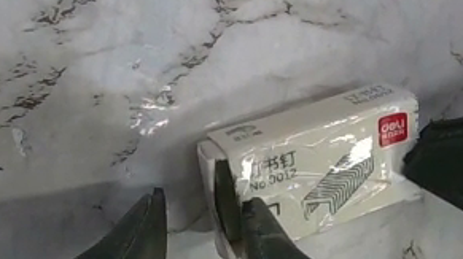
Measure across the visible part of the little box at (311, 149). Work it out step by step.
Physical size ≈ 3.3 cm
Edge pixels: (299, 106), (333, 223)
Size in the image = √((333 - 299)² + (223 - 106)²) = 122 px
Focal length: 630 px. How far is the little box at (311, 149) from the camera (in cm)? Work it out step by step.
Depth = focal length × physical size / size in the image = 630 × 3.3 / 122 = 17.0 cm
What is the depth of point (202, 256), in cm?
17.2
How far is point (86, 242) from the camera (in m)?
0.151
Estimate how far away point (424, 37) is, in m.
0.198
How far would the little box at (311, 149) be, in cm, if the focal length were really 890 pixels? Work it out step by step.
Depth = focal length × physical size / size in the image = 890 × 3.3 / 122 = 24.1 cm
